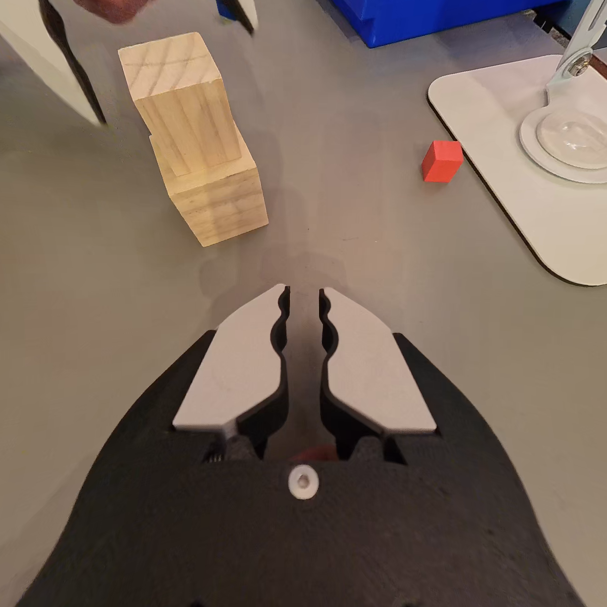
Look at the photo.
Does pixel (416,165) appear deeper in the image than pixel (226,235)? (Y/N) Answer: Y.
is pixel (504,259) more distant from the lens than pixel (201,109)
(Y/N) Answer: Y.
What is the true 3D distance from pixel (201,109) to pixel (570,376)? Use centimeters. Number only. Answer: 24.6
How far is pixel (416,165) located from pixel (9,298)? Use centimeters. Number only. Answer: 31.2
Pixel (176,298) — depth? Use centimeters. Number only. Answer: 17.0
Pixel (9,298) — depth? Use centimeters. Number only. Answer: 16.9
Find the depth of pixel (570,376). Use centimeters. Number only. Answer: 15.1
Find the real distance, not the image one, between pixel (226,235) and pixel (176,298). Use centimeters. Number only. Answer: 5.6
